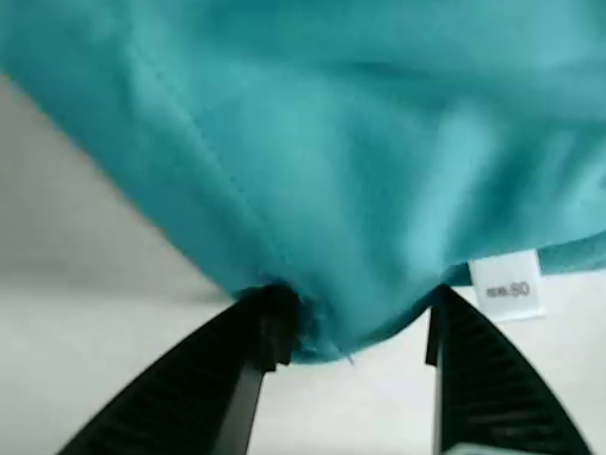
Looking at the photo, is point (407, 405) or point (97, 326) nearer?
point (97, 326)

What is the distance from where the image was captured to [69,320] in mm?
130

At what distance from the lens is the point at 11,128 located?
99 mm

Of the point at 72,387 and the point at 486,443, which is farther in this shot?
the point at 72,387

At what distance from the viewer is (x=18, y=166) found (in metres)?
0.103

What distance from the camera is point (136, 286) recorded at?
0.125 m

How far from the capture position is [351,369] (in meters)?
0.153

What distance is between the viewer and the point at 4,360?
0.136 m

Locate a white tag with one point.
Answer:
(509, 289)

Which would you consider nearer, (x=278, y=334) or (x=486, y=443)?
(x=486, y=443)

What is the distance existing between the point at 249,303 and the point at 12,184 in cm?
5.4

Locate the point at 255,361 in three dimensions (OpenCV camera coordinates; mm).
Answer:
(-10, 28, 112)

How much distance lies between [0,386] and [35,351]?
0.018 meters

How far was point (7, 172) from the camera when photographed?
4.09 inches

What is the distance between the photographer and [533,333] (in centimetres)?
15.1

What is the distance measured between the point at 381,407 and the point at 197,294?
0.074 meters

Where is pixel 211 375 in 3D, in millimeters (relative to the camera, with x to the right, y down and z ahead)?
(-17, 27, 99)
